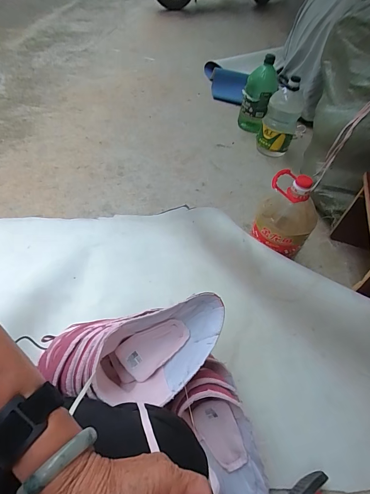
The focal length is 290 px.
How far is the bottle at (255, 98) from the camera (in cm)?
152.9
